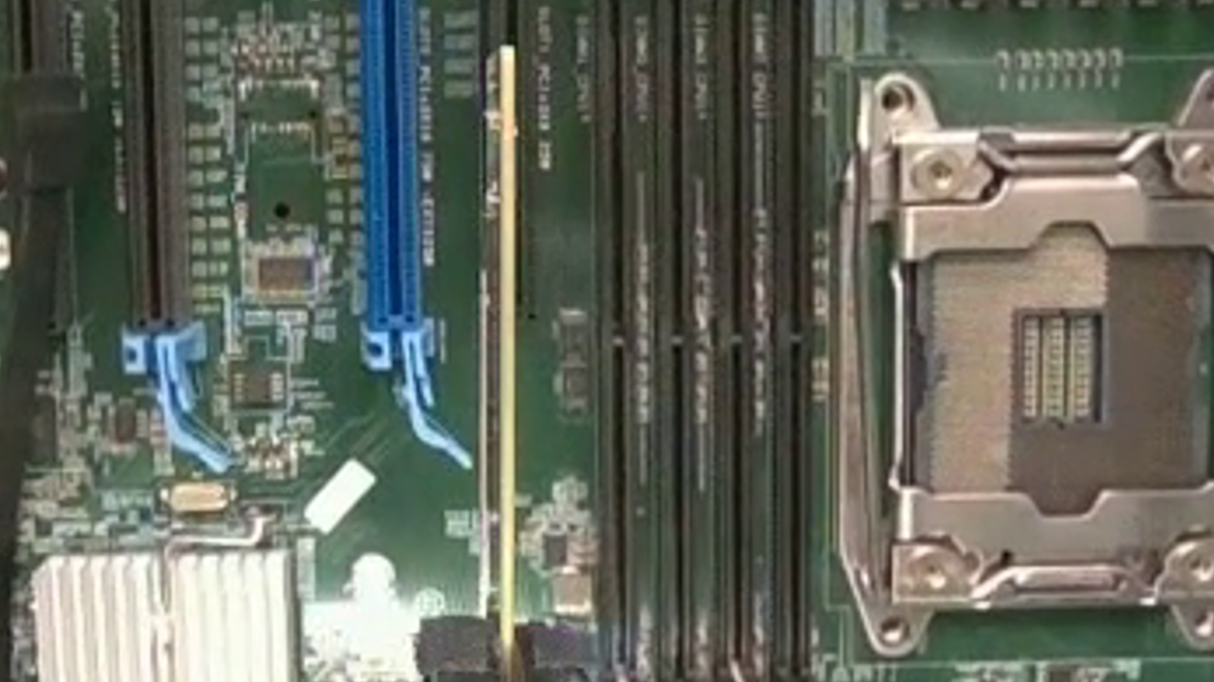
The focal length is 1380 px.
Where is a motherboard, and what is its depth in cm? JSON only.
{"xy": [278, 162], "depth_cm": 24.2}
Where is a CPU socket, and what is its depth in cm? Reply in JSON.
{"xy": [1065, 351], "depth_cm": 24.0}
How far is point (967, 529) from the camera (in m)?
0.24
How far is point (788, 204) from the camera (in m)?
0.24
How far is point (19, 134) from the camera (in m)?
0.21
